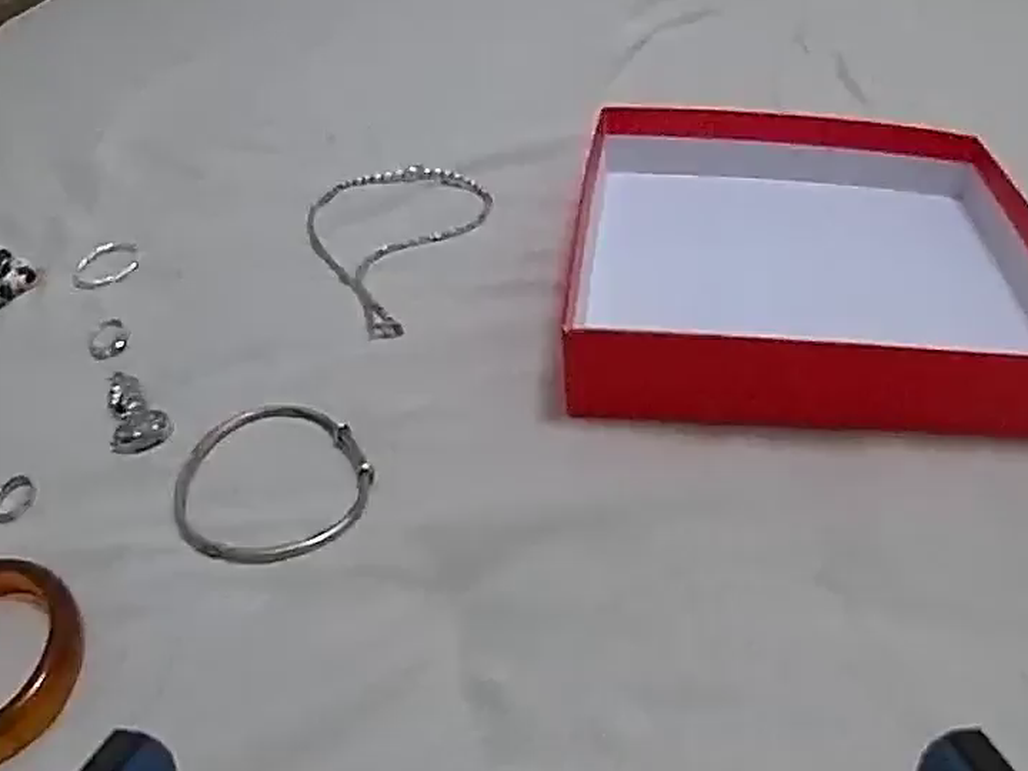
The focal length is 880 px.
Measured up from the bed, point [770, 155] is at 1.6 centimeters.
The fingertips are 8.4 centimeters off the bed.
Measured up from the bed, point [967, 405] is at 1.7 centimeters.
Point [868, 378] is 2.5 centimeters above the bed.
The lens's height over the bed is 20.1 centimeters.
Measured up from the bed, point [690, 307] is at 0.0 centimeters.
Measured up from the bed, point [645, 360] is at 2.6 centimeters.
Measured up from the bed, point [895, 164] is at 1.9 centimeters.
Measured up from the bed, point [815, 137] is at 2.8 centimeters.
